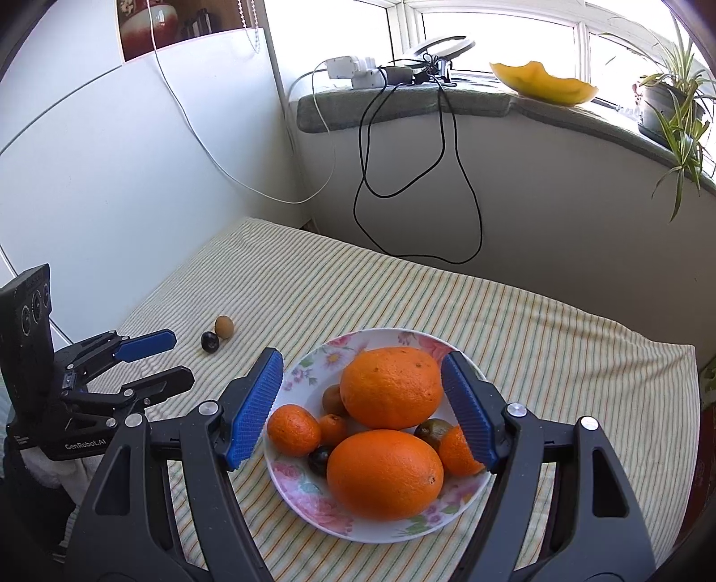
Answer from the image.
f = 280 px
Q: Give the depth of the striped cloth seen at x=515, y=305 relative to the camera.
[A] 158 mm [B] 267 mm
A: B
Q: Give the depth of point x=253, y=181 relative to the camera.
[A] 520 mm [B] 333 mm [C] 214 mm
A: A
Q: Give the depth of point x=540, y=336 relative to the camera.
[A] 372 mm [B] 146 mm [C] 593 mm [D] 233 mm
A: D
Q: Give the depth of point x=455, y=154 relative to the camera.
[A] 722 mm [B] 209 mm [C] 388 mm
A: C
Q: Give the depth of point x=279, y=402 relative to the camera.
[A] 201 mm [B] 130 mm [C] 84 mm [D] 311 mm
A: A
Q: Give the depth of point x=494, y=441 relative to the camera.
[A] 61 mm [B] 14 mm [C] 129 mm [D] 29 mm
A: A
